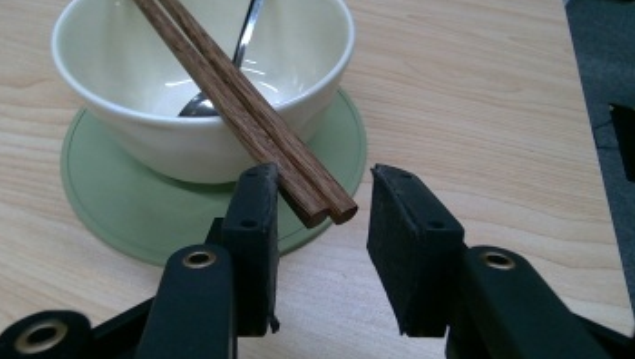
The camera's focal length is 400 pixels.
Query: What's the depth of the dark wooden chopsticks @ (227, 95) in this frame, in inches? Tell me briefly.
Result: The dark wooden chopsticks @ (227, 95) sits 4.8 inches from the camera.
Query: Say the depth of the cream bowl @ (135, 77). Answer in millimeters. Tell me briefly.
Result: The depth of the cream bowl @ (135, 77) is 193 millimeters.
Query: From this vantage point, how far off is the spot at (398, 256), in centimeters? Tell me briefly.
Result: From the lens, the spot at (398, 256) is about 8.3 centimeters away.
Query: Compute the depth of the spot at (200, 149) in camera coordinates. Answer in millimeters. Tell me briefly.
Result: Along the camera's viewing axis, the spot at (200, 149) is 135 millimeters out.
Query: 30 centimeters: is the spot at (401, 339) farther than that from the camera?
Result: No.
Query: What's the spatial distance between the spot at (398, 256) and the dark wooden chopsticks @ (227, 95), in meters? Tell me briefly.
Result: Straight-line distance, the spot at (398, 256) to the dark wooden chopsticks @ (227, 95): 0.072 meters.
